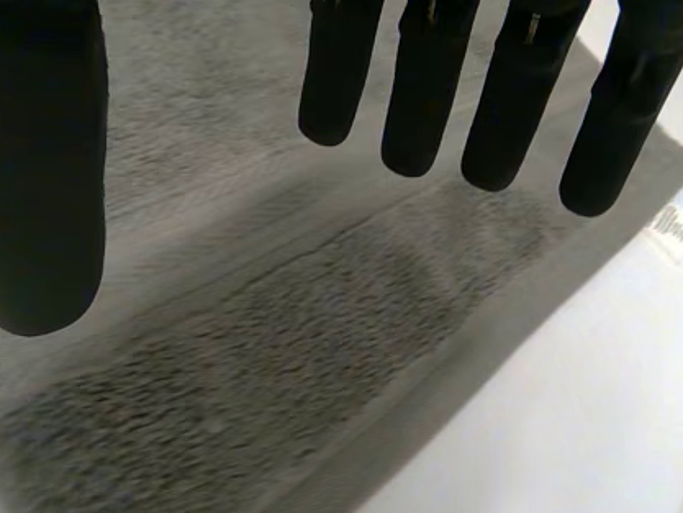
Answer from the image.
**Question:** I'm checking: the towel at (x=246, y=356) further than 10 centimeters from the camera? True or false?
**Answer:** true

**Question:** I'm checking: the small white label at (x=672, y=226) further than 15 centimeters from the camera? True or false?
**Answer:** true

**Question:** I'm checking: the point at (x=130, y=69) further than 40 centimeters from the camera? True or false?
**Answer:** false

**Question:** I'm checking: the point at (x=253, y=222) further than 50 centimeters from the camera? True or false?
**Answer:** false

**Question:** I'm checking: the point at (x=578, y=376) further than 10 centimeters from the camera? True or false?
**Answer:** true

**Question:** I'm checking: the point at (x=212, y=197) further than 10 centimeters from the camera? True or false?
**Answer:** true

